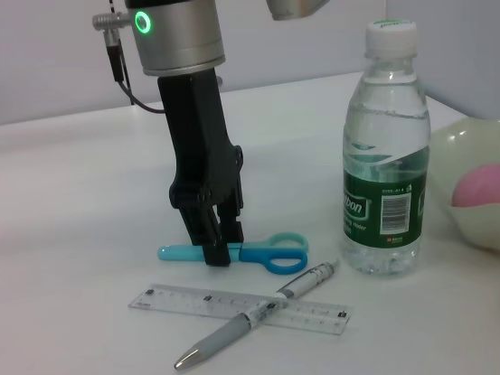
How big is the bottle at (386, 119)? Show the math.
True size ≈ 17.9 cm
Edges: (379, 274), (392, 20)
Size in the image = √((392 - 379)² + (274 - 20)²) = 254 px
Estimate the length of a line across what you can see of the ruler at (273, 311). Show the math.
True size ≈ 15.5 cm
Edges: (141, 294), (347, 321)
Size in the image = √((347 - 141)² + (321 - 294)²) = 208 px
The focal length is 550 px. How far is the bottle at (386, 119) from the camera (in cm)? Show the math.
Depth = focal length · true size / size in the image = 550 · 17.9 / 254 = 38.8 cm
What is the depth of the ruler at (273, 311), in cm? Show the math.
Depth = focal length · true size / size in the image = 550 · 15.5 / 208 = 41.0 cm
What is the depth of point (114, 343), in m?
0.367
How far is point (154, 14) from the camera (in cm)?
33.5
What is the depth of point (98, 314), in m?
0.393
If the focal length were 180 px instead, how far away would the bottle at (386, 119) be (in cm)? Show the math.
Depth = focal length · true size / size in the image = 180 · 17.9 / 254 = 12.7 cm
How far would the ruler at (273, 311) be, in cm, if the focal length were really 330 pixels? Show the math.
Depth = focal length · true size / size in the image = 330 · 15.5 / 208 = 24.6 cm
